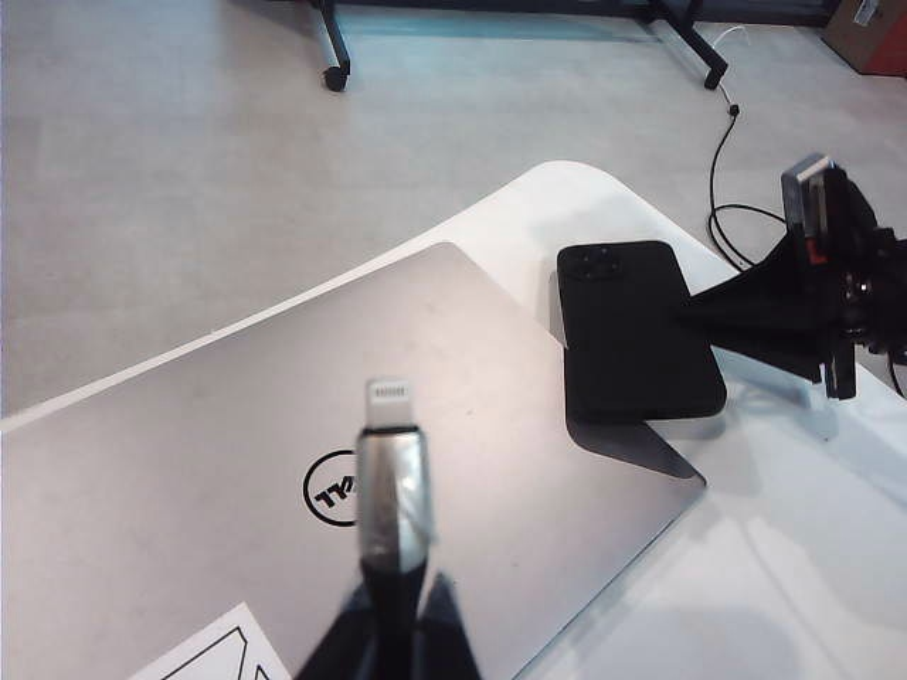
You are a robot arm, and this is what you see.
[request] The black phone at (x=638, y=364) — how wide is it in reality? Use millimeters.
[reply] 81 mm
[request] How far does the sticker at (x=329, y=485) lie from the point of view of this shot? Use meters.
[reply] 0.313 m
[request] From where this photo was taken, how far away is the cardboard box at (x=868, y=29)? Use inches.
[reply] 96.4 in
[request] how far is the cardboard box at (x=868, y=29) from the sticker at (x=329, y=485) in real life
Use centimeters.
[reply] 295.0 cm
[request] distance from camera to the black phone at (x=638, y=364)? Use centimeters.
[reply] 38.1 cm
